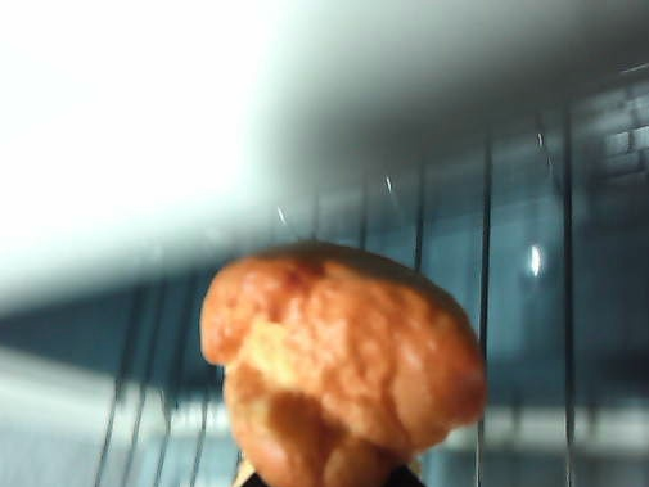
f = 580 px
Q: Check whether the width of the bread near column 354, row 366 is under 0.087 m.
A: Yes.
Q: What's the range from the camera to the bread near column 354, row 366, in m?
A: Around 0.086 m.
